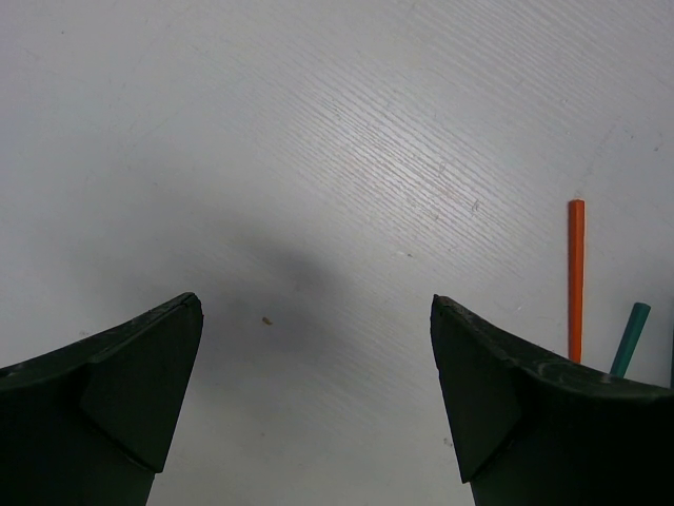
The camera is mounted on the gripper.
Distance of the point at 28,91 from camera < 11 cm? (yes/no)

No

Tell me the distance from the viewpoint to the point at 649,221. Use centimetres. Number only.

26.3

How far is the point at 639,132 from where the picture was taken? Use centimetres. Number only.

25.6

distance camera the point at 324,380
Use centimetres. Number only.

27.5

